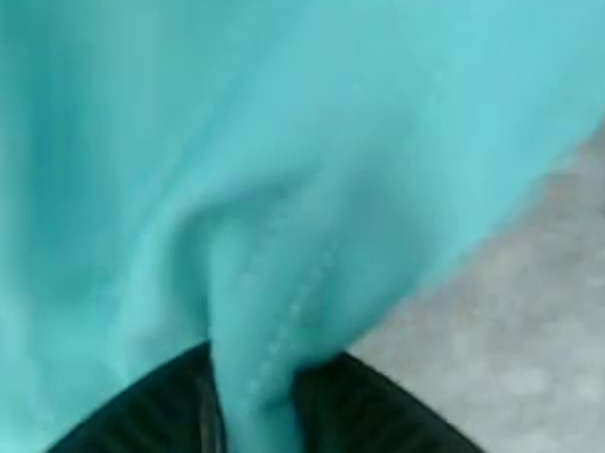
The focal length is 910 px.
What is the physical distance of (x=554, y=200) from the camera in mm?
111

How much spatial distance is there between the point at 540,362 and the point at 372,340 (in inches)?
1.13

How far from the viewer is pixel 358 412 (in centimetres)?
11.3

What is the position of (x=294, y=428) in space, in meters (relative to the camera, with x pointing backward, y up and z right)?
(-0.126, -0.028, -0.001)

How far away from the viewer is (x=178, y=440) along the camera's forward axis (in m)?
0.108

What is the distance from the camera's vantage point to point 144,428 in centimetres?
10.9

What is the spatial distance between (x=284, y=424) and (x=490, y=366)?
0.032 m

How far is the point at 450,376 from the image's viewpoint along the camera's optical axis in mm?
136

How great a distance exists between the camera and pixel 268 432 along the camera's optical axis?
0.126 metres

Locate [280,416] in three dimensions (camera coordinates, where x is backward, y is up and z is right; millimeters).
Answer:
(-125, -26, -3)

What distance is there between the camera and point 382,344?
122mm

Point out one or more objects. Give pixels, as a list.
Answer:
- teal shirt (182, 62)

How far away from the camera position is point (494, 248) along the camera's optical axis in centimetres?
11.5
